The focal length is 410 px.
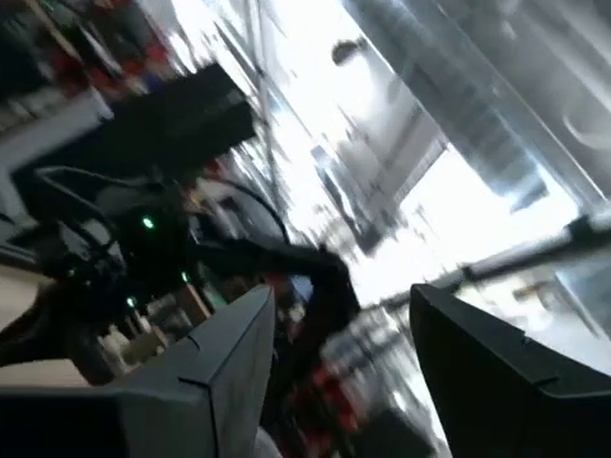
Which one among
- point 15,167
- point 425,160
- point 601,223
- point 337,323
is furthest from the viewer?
point 425,160

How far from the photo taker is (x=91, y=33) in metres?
4.018

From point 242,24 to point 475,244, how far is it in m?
2.984

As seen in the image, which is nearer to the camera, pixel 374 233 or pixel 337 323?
pixel 337 323

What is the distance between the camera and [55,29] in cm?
390.0

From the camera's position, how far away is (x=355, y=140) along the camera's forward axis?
11.548 feet

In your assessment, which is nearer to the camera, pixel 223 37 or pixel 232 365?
pixel 232 365

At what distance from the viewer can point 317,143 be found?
3976mm

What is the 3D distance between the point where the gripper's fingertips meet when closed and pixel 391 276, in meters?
3.848

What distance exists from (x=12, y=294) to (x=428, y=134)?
2700 millimetres

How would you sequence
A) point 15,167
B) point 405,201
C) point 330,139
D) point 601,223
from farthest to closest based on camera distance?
point 330,139, point 405,201, point 15,167, point 601,223

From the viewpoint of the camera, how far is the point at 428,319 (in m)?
0.093

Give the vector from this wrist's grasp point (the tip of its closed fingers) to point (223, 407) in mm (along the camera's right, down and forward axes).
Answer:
(-24, 7, -48)

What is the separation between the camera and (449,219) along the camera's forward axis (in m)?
3.012

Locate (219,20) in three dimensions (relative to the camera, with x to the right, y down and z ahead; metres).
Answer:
(-0.860, -2.085, 4.137)

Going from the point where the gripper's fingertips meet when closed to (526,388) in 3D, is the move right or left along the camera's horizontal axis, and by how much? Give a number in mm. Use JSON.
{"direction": "right", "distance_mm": 21}

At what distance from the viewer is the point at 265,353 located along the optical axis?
9.0cm

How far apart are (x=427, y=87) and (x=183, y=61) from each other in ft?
9.184

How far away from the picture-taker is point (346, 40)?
9.977 feet

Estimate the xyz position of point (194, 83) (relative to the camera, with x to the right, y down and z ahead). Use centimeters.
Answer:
(-72.7, -95.2, 270.3)

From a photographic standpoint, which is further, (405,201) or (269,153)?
(269,153)

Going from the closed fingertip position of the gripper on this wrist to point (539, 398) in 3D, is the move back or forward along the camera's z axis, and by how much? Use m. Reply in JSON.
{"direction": "back", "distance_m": 0.052}

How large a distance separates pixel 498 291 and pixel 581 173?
1014 millimetres

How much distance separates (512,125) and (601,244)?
818mm

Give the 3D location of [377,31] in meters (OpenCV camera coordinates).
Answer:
(0.477, -1.311, 2.724)

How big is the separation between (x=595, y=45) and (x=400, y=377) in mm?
2853

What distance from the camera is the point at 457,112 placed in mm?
2479
